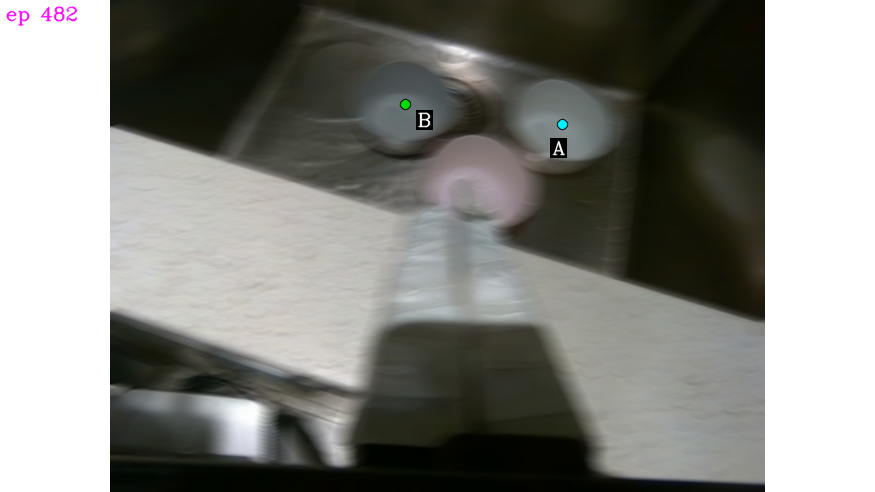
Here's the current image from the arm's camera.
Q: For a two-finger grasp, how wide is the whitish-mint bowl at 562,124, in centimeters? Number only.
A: 12.2
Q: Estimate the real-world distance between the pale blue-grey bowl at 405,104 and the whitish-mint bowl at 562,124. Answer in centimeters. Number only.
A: 20.5
